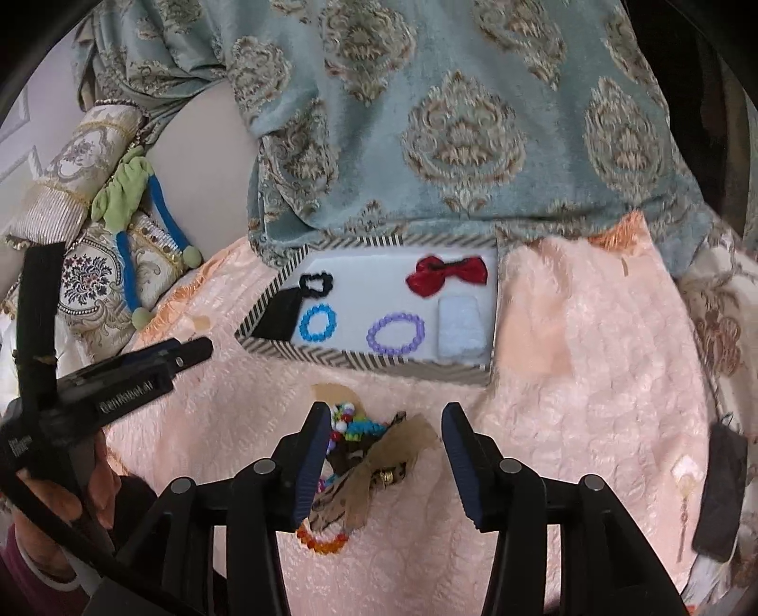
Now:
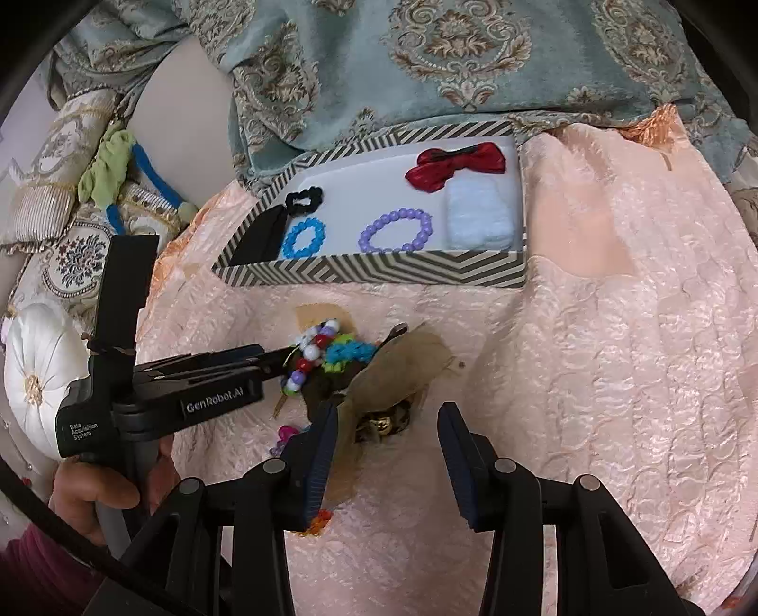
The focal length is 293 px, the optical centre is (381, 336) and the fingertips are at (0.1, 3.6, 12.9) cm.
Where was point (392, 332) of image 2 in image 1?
[395, 417]
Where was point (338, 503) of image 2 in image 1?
[353, 529]
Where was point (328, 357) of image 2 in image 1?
[350, 430]
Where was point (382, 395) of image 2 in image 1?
[388, 458]
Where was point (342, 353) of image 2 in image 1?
[361, 429]
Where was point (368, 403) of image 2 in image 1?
[379, 463]
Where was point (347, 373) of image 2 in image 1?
[362, 442]
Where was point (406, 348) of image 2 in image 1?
[406, 429]
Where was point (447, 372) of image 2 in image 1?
[432, 445]
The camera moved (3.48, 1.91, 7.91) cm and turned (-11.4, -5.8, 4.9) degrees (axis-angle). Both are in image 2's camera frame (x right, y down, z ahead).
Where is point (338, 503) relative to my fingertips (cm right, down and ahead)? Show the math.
Same point in image 1: (353, 529)
Lens distortion: significant, but it mostly cancels in the depth
Corrected for the turn = (353, 529) rotated by (11.4, 5.8, -4.9) degrees = (397, 454)
Parallax in x = 397 - 338 = 59 px
Pixels from centre = 397 - 381 = 16 px
Depth = (focal length × move right - pixels from centre × move ahead) / parallax = (293 × 3.48 - 16 × 7.91) / 59 = (1019.64 - 126.56) / 59 = 893.08 / 59 = 15.1 cm
Right of the camera ≈ -2.6 cm
Down from the camera ≈ 9.8 cm
Offset = (right, down, depth) - fingertips = (-2.6, 9.8, 15.1) - (0.1, 3.6, 12.9) = (-2.7, 6.2, 2.2) cm
If I closed now, would that point be between the fingertips? no
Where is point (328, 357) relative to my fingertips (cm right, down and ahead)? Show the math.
Same point in image 1: (350, 430)
Lens distortion: small
Corrected for the turn = (350, 430) rotated by (11.4, 5.8, -4.9) degrees = (386, 369)
Parallax in x = 386 - 328 = 58 px
Pixels from centre = 386 - 381 = 5 px
Depth = (focal length × move right - pixels from centre × move ahead) / parallax = (293 × 3.48 - 5 × 7.91) / 58 = (1019.64 - 39.55) / 58 = 980.09 / 58 = 16.9 cm
Right of the camera = (x - centre x) × depth / focal length = (328 - 381) × 16.9 / 293 = -3.1 cm
Down from the camera = (y - centre y) × depth / focal length = (357 - 336) × 16.9 / 293 = 1.2 cm
Offset = (right, down, depth) - fingertips = (-3.1, 1.2, 16.9) - (0.1, 3.6, 12.9) = (-3.2, -2.4, 4.0) cm
If I closed now, would that point be between the fingertips? no
